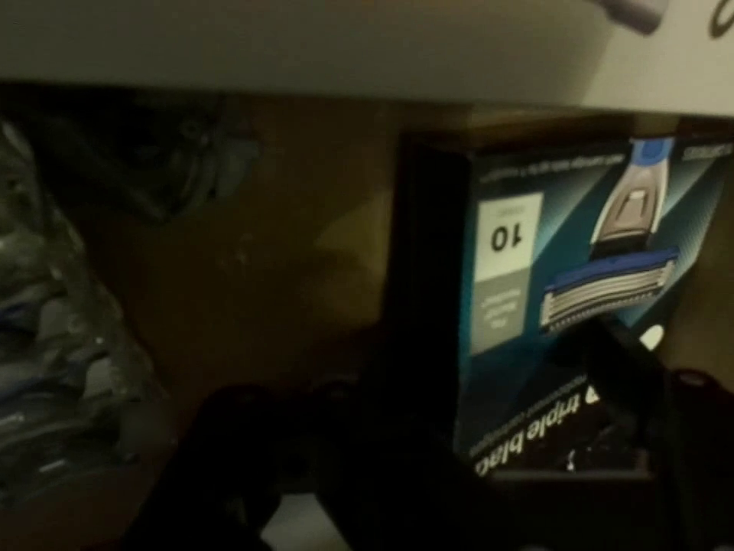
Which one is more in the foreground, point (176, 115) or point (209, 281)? point (176, 115)
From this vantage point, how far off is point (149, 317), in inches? ~4.7in
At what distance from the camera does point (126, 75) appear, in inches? ~2.7in
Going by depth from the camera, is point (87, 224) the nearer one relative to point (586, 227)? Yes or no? yes
